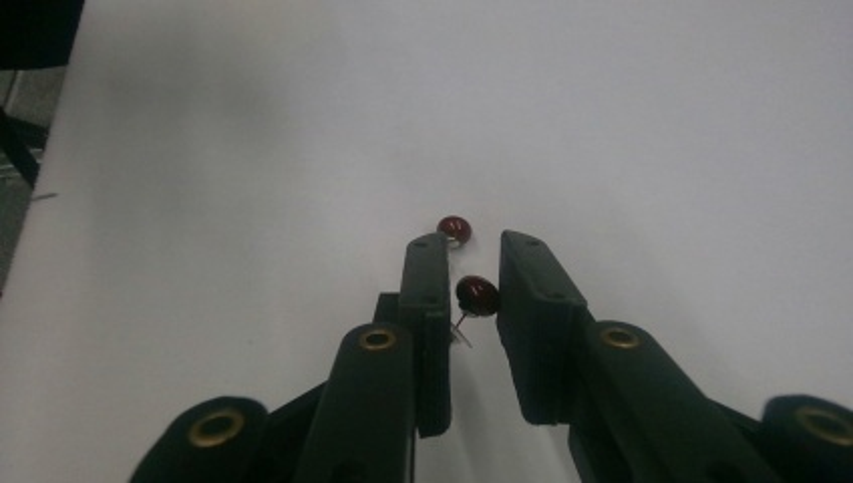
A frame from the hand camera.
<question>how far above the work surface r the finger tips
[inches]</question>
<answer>The tips are 1.0 inches up.</answer>
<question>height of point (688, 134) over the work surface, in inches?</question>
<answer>Its height is 0.0 inches.</answer>
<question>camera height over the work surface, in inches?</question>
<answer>The camera is at 5.0 inches.</answer>
